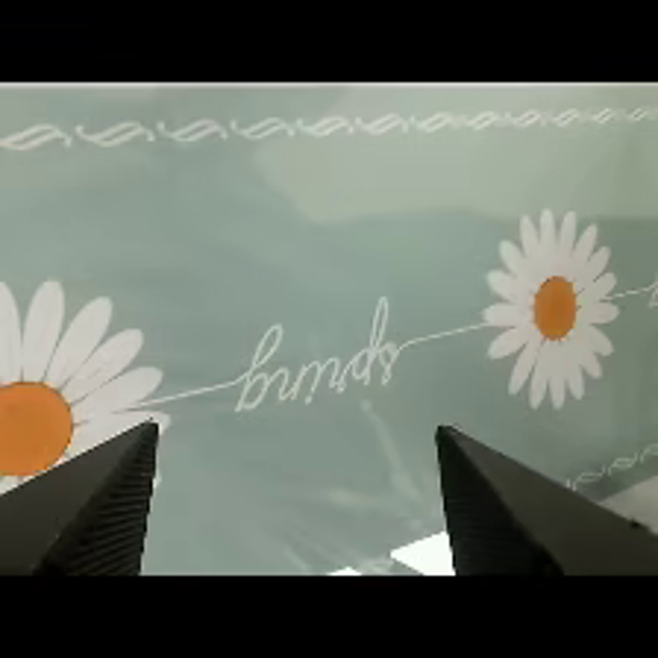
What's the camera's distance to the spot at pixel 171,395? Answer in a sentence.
Looking through the camera, the spot at pixel 171,395 is about 316 millimetres away.
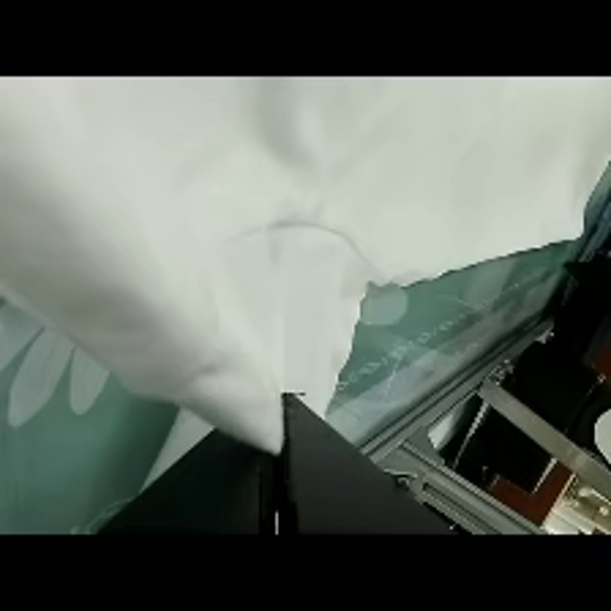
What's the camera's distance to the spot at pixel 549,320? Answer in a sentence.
Looking through the camera, the spot at pixel 549,320 is about 755 millimetres away.
